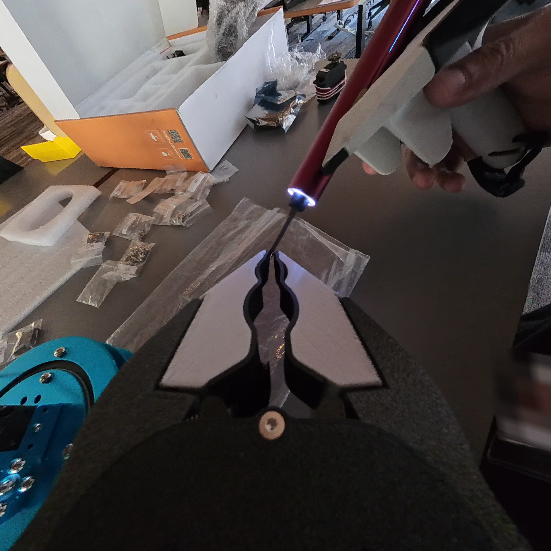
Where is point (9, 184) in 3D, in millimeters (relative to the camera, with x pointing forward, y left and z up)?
(1271, 1462, 498)

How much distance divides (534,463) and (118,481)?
192 mm

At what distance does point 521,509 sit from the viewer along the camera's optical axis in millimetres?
117

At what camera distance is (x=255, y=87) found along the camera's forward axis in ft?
1.278

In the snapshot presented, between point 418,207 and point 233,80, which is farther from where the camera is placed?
point 233,80

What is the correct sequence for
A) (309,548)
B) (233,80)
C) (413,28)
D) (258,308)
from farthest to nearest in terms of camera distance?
(233,80)
(413,28)
(258,308)
(309,548)

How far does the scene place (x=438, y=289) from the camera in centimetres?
18.1

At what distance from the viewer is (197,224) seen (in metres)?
0.294

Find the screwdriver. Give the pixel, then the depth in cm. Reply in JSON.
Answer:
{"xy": [325, 142], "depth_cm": 13.3}

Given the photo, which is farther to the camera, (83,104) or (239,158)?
(83,104)

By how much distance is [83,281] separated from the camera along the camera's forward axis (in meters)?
0.292

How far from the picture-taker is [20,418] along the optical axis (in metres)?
0.108

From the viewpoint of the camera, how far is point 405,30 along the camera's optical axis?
12.8 centimetres

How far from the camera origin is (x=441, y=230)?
206 millimetres

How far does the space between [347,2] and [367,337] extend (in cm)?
251.2

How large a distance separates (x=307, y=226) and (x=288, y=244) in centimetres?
2.9

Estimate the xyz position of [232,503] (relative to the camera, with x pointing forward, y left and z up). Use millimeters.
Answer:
(41, 8, -40)

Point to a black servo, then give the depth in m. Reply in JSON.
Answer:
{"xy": [331, 80], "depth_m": 0.339}

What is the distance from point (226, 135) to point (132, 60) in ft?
1.060

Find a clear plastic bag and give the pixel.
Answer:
(208, 268)
